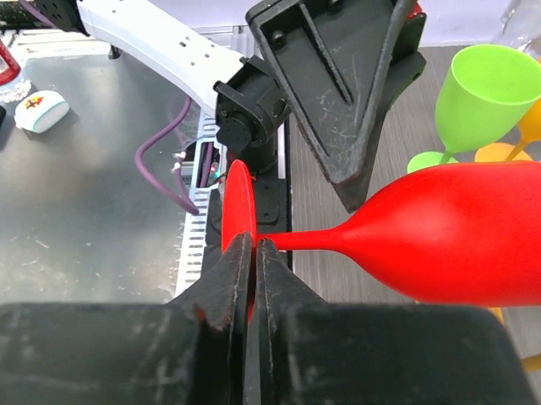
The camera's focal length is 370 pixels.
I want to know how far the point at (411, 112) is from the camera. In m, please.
The camera is 0.544 metres from the point at (411, 112).
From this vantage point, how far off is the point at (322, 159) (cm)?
About 16.4 centimetres from the camera.
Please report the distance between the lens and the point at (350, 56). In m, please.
About 0.165 metres from the camera.
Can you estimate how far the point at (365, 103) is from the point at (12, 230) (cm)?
49.1 centimetres or so.
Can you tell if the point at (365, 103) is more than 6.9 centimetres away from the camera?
Yes.
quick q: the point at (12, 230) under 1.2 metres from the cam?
Yes.
